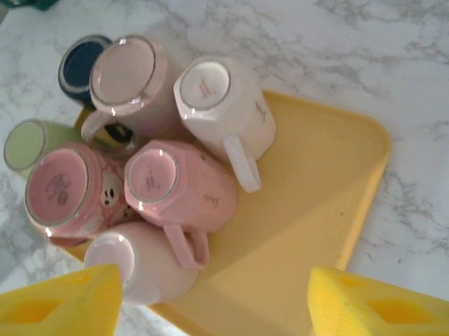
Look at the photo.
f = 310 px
Would nudging the navy mug near (79, 68) a little to the right in the camera's view make the gap between the navy mug near (79, 68) and the gripper smaller or larger? Answer: smaller
Gripper shoves the green mug near (27, 145) sideways, camera view: which way does it go, left or right? Answer: left
To get the navy mug near (79, 68) more centred, should the arm rotate the camera a bit left? Answer: yes
In standard image coordinates, where y grows downward, which of the green mug near (27, 145) or the navy mug near (79, 68) has the larger y value? Answer: the green mug
